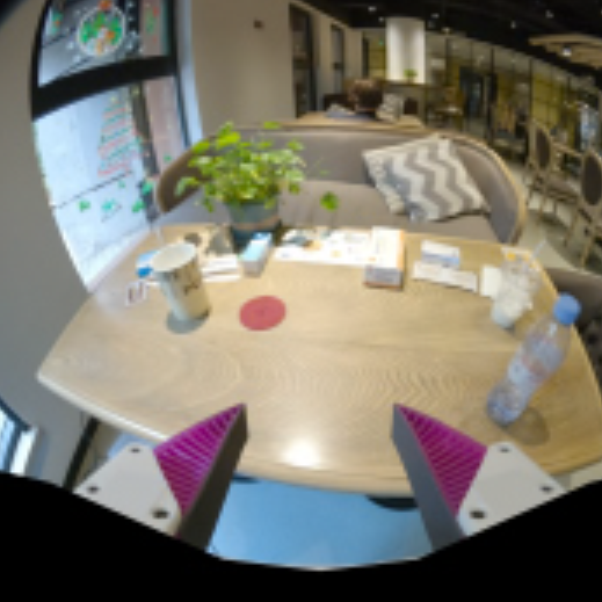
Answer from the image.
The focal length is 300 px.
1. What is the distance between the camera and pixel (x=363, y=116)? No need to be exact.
1.56 meters
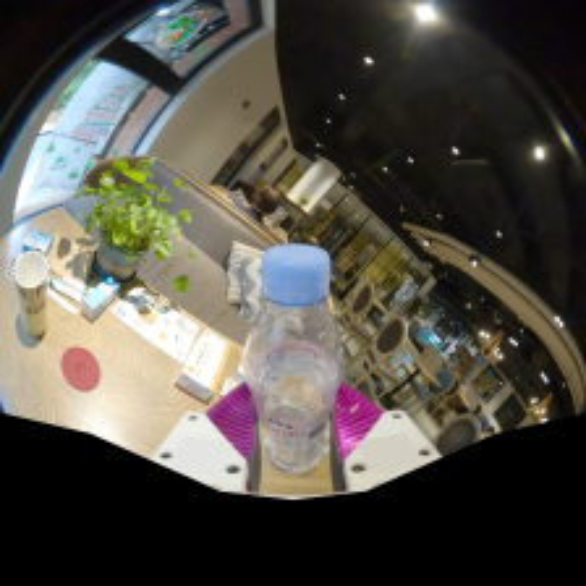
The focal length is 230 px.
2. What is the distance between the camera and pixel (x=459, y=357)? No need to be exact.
4.51 meters
